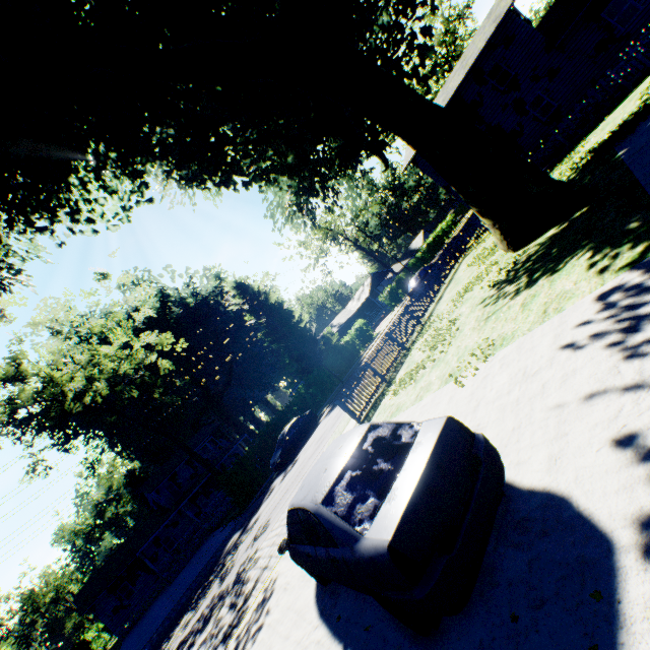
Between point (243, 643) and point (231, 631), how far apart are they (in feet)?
4.78

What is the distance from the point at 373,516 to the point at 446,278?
67.3 feet

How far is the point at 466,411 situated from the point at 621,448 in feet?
10.0

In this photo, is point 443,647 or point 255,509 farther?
point 255,509

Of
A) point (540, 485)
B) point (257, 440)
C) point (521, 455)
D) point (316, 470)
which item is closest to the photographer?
point (540, 485)

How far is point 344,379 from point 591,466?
2853 cm

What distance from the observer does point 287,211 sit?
1873 centimetres

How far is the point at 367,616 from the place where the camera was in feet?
13.9

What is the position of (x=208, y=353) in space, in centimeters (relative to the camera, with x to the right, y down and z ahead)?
(-1839, 458, 5141)

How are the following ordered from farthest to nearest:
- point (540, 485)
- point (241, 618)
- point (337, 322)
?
point (337, 322)
point (241, 618)
point (540, 485)

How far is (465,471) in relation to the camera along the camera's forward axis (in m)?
3.36

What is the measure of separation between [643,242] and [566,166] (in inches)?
517

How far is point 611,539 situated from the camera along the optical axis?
2.51 metres

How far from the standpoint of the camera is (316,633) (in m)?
4.93

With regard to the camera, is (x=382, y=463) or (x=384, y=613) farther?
(x=384, y=613)

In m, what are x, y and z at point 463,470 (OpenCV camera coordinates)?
(1.43, 1.51, 3.36)

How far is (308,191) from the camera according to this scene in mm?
16266

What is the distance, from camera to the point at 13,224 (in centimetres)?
1338

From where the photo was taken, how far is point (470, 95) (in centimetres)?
2311

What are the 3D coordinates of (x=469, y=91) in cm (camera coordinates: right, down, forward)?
(1025, -1651, 2302)

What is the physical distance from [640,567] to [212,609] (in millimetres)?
13219

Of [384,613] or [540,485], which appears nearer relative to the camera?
[540,485]

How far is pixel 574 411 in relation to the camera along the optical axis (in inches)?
149
